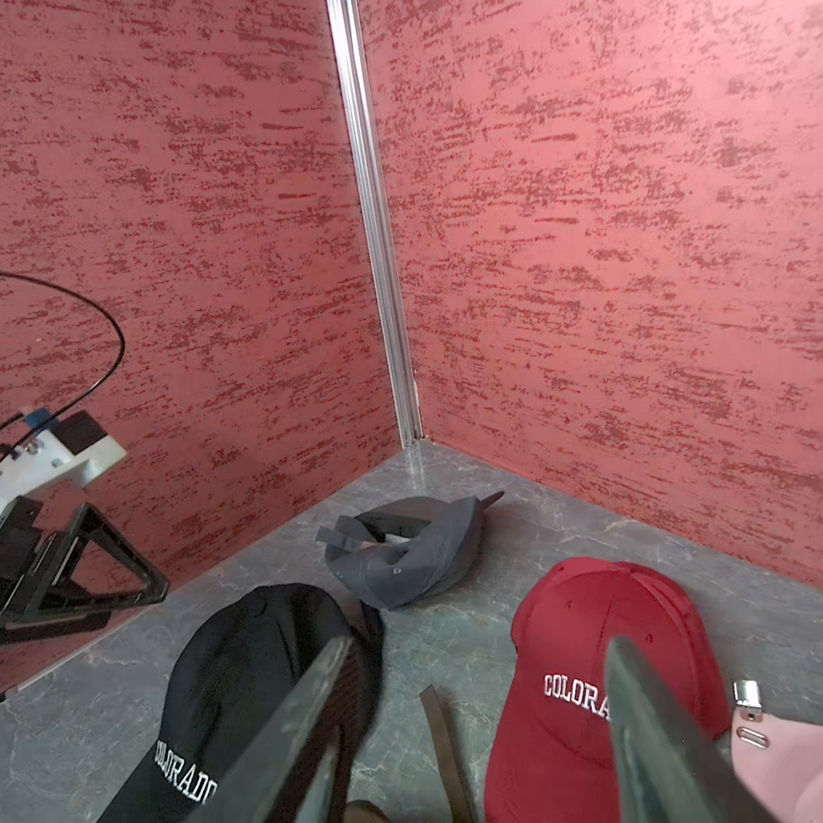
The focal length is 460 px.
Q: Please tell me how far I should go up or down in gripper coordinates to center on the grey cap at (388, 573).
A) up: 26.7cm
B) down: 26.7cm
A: B
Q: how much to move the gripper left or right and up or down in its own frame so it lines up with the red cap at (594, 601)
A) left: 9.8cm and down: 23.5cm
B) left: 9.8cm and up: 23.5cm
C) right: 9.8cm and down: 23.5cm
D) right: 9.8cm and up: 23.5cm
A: C
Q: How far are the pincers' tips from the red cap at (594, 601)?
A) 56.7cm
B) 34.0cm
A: B
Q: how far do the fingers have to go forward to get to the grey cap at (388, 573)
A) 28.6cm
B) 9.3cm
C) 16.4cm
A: A
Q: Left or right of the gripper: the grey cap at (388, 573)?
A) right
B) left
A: B
